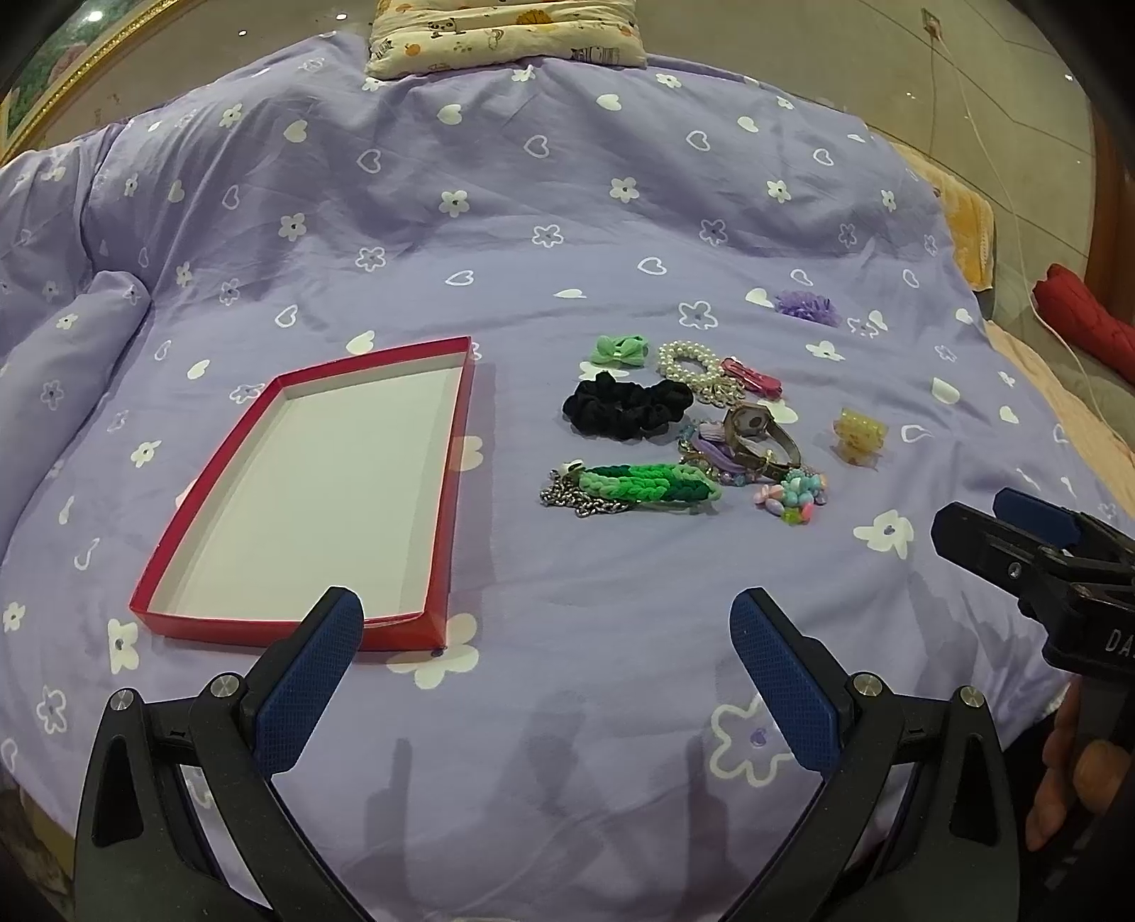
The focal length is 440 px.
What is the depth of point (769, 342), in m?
0.390
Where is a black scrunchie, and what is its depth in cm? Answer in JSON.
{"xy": [608, 408], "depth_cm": 29.7}
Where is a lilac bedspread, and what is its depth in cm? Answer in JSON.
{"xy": [589, 757], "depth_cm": 13.6}
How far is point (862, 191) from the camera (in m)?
0.480
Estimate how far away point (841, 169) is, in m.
0.481
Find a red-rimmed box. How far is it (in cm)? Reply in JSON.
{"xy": [333, 481], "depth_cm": 28.6}
